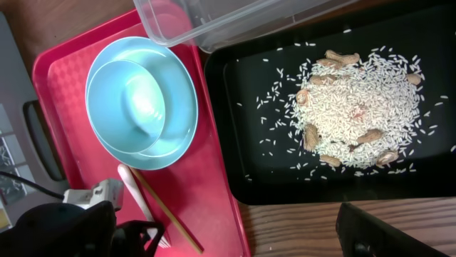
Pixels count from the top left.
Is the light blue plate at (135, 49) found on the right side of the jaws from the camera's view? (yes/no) No
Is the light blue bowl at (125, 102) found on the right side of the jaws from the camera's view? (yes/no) No
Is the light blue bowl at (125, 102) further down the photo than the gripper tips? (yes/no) No.
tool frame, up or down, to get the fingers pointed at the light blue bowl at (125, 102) For pointing at the light blue bowl at (125, 102), the required vertical shift in the end effector's frame is down.
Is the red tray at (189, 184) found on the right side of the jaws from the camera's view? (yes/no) No
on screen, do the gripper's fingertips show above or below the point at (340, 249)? The gripper's fingertips appear above the point at (340, 249) in the 2D image.
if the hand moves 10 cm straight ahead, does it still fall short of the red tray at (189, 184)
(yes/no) Yes
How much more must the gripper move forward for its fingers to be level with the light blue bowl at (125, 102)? About 25.6 cm along the axis.
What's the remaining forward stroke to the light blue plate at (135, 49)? Estimated 25.7 cm.
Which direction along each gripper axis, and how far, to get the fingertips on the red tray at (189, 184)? The TCP reaches the red tray at (189, 184) after a tool-frame translation of 5.6 cm to the left, 14.9 cm down and 20.7 cm forward.
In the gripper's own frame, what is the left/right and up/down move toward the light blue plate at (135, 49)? Go 12.5 cm to the left and 3.8 cm up.
